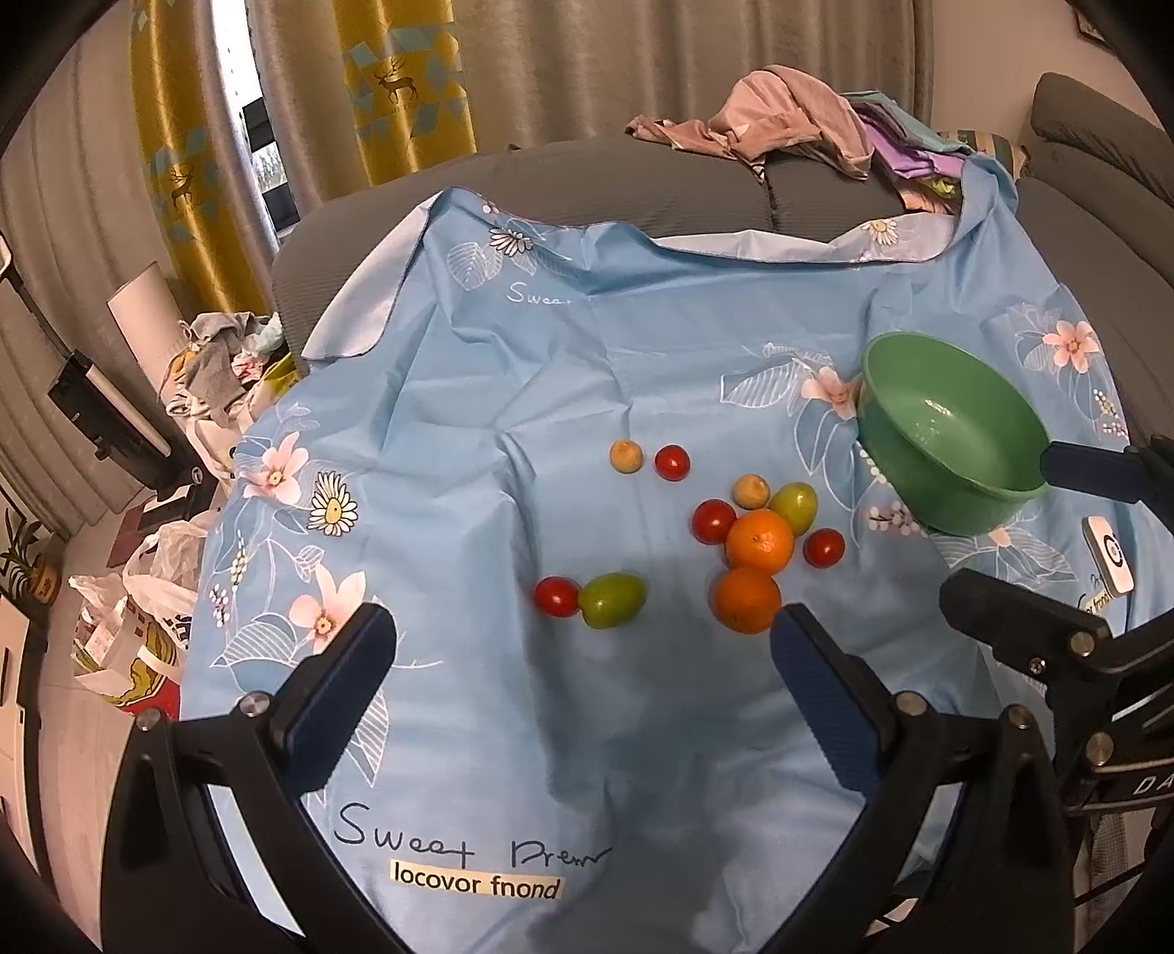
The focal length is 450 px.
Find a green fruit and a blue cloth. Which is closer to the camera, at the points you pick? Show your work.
Green fruit: at (609, 601), depth ≈ 26.2 cm
Blue cloth: at (646, 766), depth ≈ 21.3 cm
Comparison: 21.3 < 26.2
Answer: blue cloth
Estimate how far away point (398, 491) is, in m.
0.343
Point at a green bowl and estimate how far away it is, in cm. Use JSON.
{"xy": [947, 428], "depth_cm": 34.9}
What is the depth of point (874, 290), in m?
0.511
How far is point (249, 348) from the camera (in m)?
0.541
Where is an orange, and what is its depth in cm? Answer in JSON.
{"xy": [748, 597], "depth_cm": 24.8}
